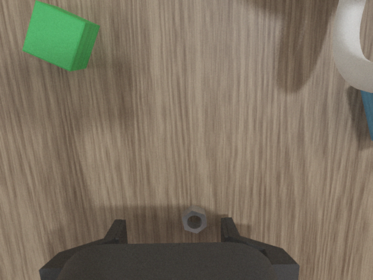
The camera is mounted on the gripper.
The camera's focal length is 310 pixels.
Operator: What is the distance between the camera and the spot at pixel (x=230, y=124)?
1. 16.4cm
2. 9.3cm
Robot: 1
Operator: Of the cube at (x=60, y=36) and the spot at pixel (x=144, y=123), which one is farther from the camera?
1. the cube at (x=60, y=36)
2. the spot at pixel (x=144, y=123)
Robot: 2
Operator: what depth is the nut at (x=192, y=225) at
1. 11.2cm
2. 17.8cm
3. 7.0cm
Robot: 2
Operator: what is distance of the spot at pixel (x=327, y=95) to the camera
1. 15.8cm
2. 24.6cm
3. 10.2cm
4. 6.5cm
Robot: 1
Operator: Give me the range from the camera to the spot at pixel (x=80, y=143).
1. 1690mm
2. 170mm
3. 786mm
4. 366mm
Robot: 2
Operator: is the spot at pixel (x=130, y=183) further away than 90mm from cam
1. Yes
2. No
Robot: 1
